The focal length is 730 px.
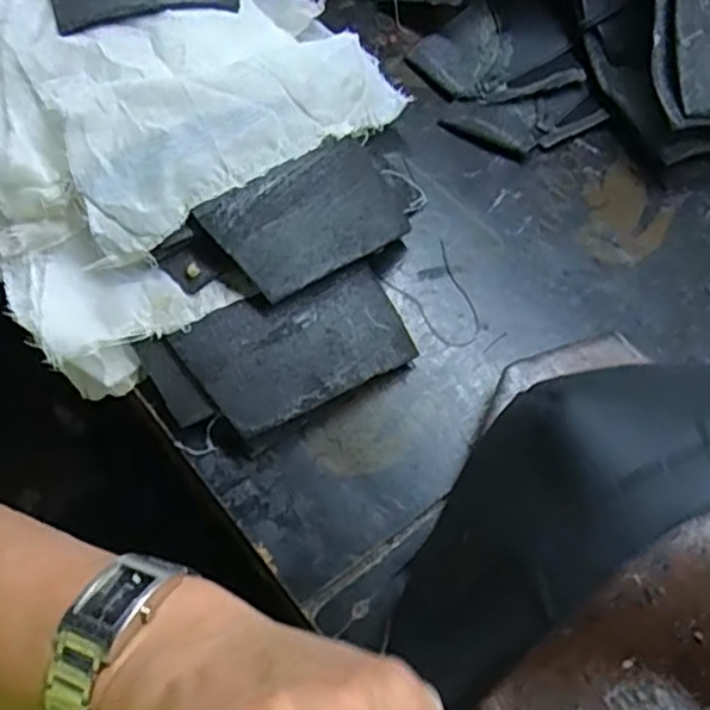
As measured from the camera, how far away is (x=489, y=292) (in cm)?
40.9

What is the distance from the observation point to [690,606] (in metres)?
0.32

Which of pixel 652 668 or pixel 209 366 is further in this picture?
pixel 209 366

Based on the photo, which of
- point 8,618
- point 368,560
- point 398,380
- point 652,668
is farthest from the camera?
point 398,380

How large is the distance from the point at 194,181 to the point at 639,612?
0.29 metres

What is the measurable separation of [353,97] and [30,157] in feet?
0.58

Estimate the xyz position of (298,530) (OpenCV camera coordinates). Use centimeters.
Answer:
(-2.7, 8.3, 34.8)

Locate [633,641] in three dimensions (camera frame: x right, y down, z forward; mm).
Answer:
(119, 122, 312)

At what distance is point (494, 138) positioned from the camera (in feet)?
1.47

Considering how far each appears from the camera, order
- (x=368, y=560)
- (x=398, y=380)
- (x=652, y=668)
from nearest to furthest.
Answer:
1. (x=652, y=668)
2. (x=368, y=560)
3. (x=398, y=380)

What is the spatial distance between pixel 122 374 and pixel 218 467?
0.07m

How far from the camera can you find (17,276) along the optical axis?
38.5 centimetres

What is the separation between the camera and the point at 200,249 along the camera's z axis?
0.37 meters

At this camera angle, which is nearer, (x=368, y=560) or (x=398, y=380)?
(x=368, y=560)

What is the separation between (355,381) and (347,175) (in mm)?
113

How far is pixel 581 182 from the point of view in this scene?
442mm

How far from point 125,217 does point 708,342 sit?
316 millimetres

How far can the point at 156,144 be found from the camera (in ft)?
1.23

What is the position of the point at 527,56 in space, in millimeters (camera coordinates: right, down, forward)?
(110, -190, 466)

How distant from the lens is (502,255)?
1.370 ft

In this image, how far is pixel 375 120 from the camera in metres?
0.43

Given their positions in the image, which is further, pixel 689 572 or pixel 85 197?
pixel 85 197

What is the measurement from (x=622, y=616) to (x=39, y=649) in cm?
23.2
